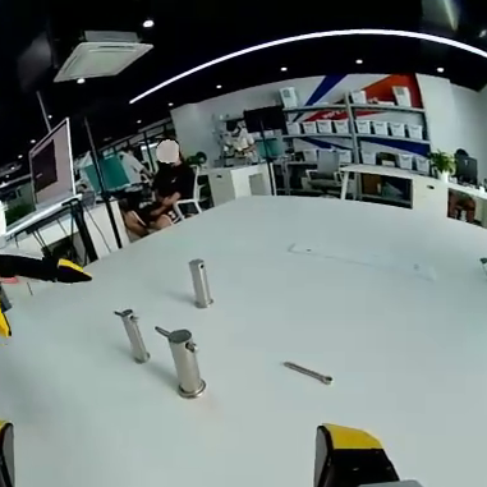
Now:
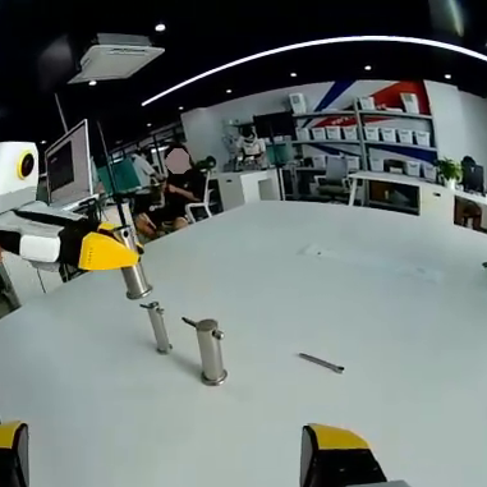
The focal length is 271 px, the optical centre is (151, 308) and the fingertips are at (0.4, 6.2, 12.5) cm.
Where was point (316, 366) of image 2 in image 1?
[303, 376]
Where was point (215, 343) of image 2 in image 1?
[189, 355]
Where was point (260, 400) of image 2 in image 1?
[240, 415]
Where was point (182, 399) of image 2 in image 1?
[160, 411]
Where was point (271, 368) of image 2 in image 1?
[254, 379]
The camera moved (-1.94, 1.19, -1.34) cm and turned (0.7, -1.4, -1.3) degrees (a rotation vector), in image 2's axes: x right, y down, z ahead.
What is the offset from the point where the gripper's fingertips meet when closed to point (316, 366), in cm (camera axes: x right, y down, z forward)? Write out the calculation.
Match in image 1: (303, 376)
Lens distortion: large, but it has little effect on this depth
Without the rotation = (303, 376) rotated by (-0.7, 1.4, 1.3) degrees = (311, 384)
Disparity in y = 384 - 366 = 18 px
Pixels from centre = 384 - 308 = 76 px
Depth = (focal length · move down - pixels from centre · move ahead) / disparity = (271 · 1.19 - 76 · (-1.34)) / 18 = (322.49 - (-101.84)) / 18 = 424.33 / 18 = 23.6 cm
Right of the camera ≈ 16.9 cm
Down from the camera ≈ 5.9 cm
Offset = (right, down, depth) - fingertips = (16.9, 5.9, 23.6) - (0.4, 6.2, 12.5) = (16.5, -0.3, 11.1) cm
Is that point where the fingertips would close? no
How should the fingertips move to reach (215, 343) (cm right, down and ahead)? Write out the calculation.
Match in image 1: (189, 355)
Lens distortion: small
Without the rotation = (189, 355) rotated by (-0.7, 1.4, 1.3) degrees = (195, 360)
Disparity in x = 195 - 215 = -20 px
Pixels from centre = 195 - 151 = 44 px
Depth = (focal length · move right - pixels from centre · move ahead) / disparity = (271 · (-1.94) - 44 · (-1.34)) / (-20) = (-525.74 - (-58.96)) / (-20) = -466.78 / (-20) = 23.3 cm
Right of the camera ≈ 5.7 cm
Down from the camera ≈ 3.1 cm
Offset = (right, down, depth) - fingertips = (5.7, 3.1, 23.3) - (0.4, 6.2, 12.5) = (5.3, -3.1, 10.8) cm
Is that point where the fingertips would close? no
